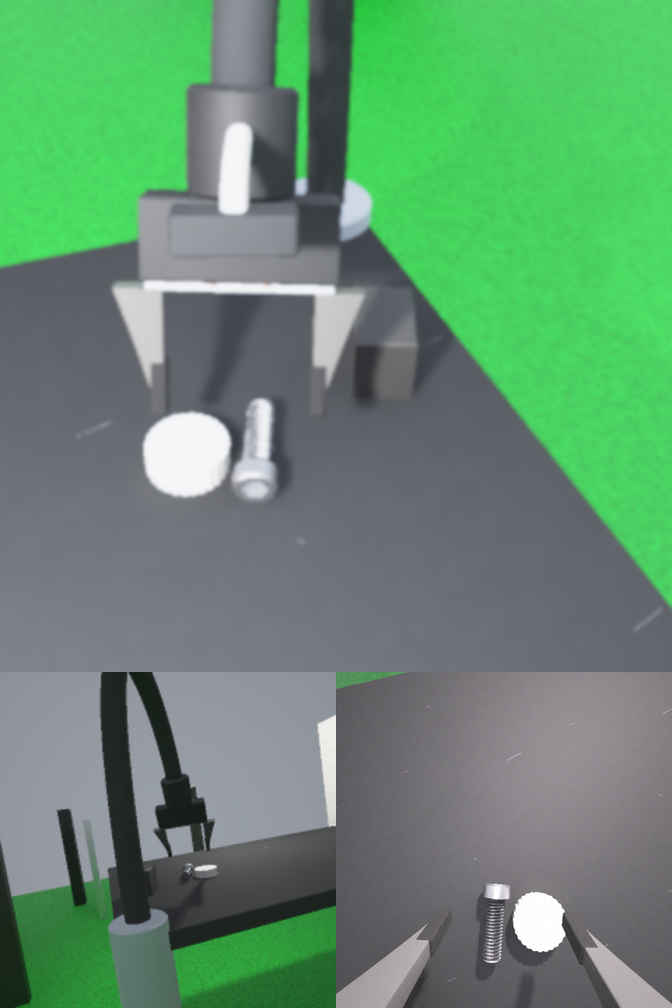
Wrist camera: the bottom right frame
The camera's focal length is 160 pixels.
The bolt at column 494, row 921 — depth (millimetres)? Its depth is about 172 millimetres.
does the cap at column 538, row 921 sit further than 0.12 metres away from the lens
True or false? True.
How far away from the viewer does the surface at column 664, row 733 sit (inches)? Somewhere near 10.5 inches.
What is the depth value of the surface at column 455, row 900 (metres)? The surface at column 455, row 900 sits about 0.200 metres away.
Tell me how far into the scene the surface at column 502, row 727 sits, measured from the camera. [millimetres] It's 271 millimetres away.
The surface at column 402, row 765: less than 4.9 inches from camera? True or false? False.
